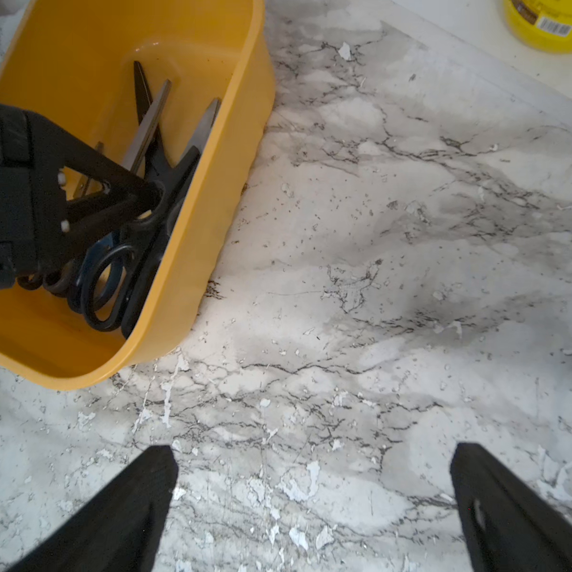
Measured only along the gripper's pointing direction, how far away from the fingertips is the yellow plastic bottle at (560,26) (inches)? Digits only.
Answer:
6
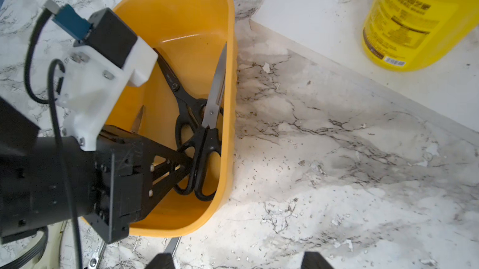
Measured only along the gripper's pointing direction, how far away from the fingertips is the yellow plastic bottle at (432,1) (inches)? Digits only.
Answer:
4
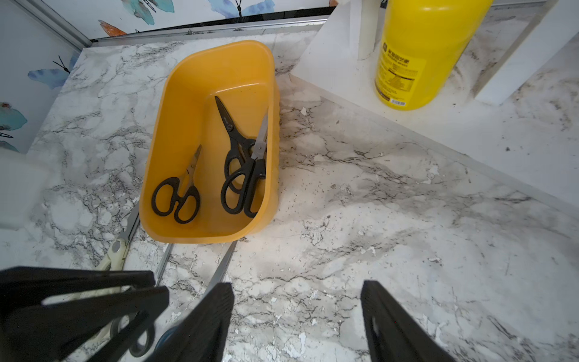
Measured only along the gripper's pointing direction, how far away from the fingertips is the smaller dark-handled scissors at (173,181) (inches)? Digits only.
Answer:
7
